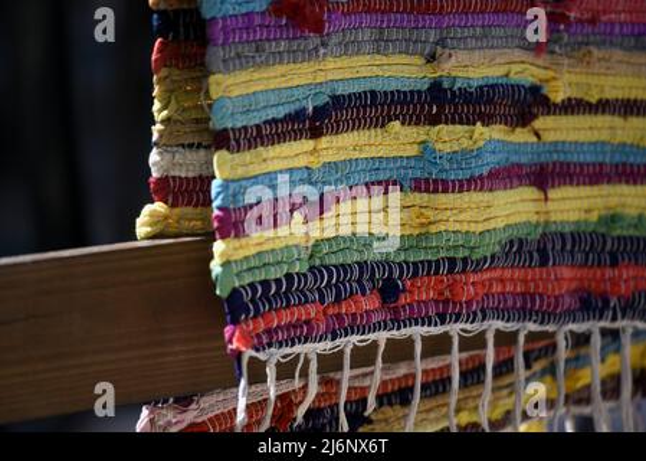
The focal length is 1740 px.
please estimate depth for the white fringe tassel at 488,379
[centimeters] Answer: 134 centimetres
